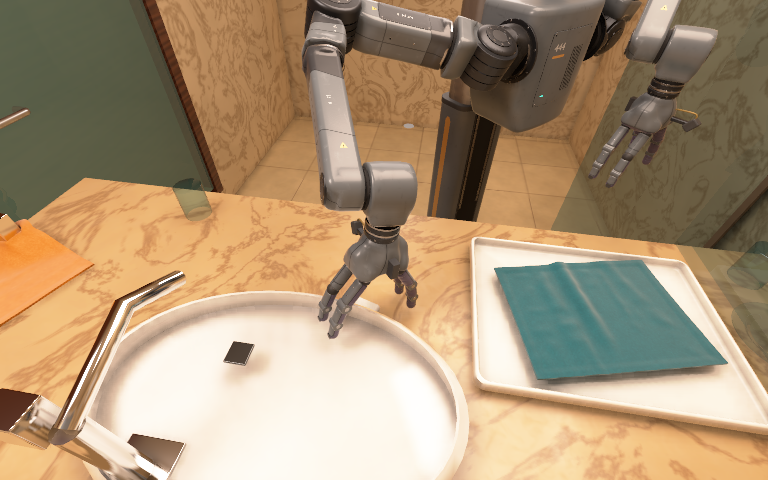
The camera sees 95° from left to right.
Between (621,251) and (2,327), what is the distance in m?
1.384

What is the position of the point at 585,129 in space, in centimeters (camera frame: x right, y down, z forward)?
(155.7, -85.4, 274.7)

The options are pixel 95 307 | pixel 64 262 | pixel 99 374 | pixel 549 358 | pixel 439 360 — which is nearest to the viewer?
pixel 99 374

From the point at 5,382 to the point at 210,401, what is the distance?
383 millimetres

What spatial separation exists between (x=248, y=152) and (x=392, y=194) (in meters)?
2.328

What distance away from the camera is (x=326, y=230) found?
0.934m

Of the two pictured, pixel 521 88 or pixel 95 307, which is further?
pixel 521 88

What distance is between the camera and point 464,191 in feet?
4.423

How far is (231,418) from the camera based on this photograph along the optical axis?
580 millimetres

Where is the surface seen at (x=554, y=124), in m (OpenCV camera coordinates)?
(1.438, -0.974, 2.998)

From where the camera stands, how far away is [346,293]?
0.608 m

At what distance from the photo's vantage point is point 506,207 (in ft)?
7.826

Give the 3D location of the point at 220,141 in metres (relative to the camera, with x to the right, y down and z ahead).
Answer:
(-1.008, -0.607, 2.191)

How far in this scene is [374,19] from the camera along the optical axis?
69.8 cm

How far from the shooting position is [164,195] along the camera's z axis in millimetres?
1029

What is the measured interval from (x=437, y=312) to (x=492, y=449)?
0.267 meters

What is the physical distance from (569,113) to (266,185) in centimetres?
247.6

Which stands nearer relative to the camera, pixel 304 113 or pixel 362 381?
pixel 362 381

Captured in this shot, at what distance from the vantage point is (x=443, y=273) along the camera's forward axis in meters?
0.835

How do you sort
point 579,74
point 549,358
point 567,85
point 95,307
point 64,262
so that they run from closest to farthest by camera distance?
point 549,358 → point 95,307 → point 64,262 → point 567,85 → point 579,74

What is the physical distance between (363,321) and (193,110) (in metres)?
1.628

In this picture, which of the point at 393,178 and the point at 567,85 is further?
the point at 567,85

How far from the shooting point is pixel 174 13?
1.696 m
